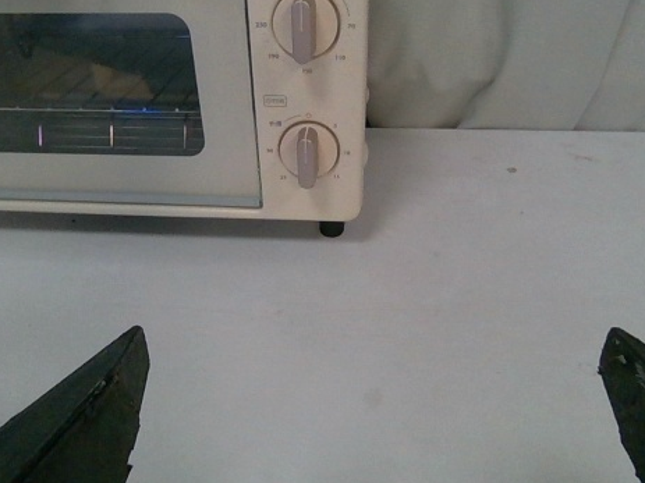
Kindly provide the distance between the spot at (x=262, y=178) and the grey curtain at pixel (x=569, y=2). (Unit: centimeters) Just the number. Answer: 31.9
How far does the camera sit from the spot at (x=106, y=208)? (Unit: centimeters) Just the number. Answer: 36.5
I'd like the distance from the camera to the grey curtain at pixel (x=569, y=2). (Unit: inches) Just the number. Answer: 18.1
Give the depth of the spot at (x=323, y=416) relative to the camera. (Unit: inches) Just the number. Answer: 10.7
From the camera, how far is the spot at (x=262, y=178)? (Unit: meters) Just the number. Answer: 0.345
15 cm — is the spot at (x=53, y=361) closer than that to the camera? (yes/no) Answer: No.
